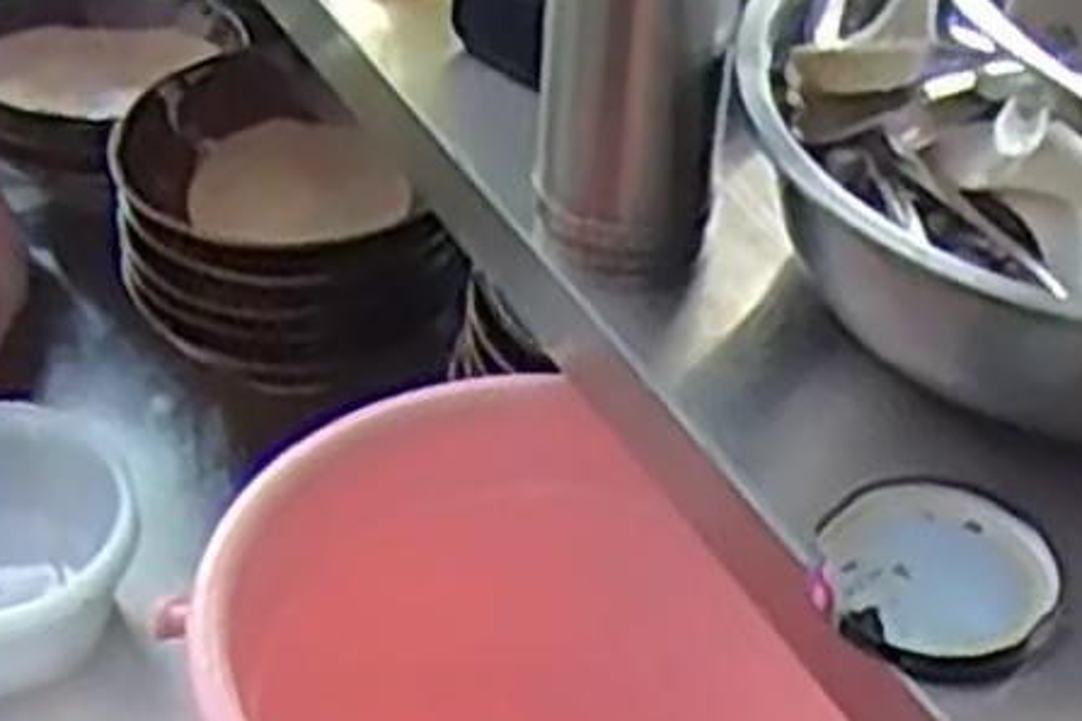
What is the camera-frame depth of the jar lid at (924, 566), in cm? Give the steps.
Edge pixels: (818, 579), (1063, 579)
Real span across the line of sight ≈ 7.1 cm
Apparent span = 1063 - 818 = 245 px
Focal length ≈ 1820 px
Depth = focal length * real span / apparent span = 1820 * 7.1 / 245 = 52.7 cm
